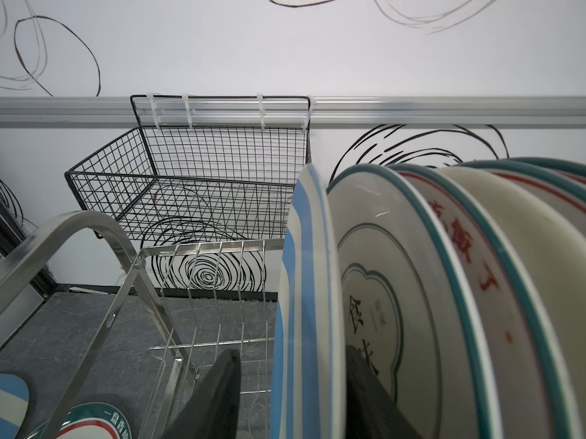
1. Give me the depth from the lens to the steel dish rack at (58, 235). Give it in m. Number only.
0.170
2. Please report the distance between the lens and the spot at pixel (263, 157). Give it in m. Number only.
0.415
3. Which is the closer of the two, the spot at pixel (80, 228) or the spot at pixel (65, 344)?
spot at pixel (80, 228)
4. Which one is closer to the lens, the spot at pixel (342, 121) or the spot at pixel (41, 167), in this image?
spot at pixel (342, 121)
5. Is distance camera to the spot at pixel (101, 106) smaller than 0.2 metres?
no
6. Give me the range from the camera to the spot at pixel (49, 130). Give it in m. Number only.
0.428
